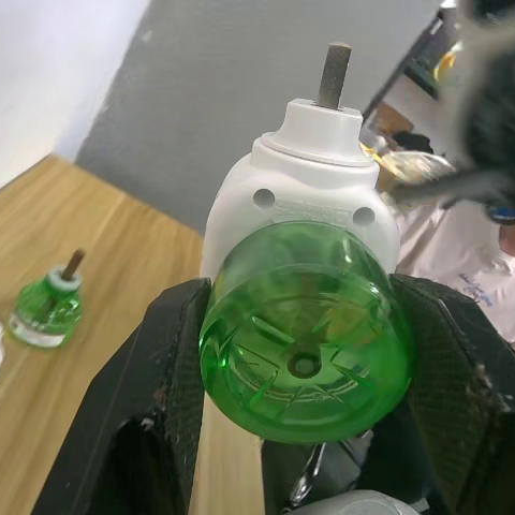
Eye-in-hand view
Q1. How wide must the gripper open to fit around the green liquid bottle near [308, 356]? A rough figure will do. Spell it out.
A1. thirty-nine millimetres

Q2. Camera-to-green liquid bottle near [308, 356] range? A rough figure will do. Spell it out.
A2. eighty-one millimetres

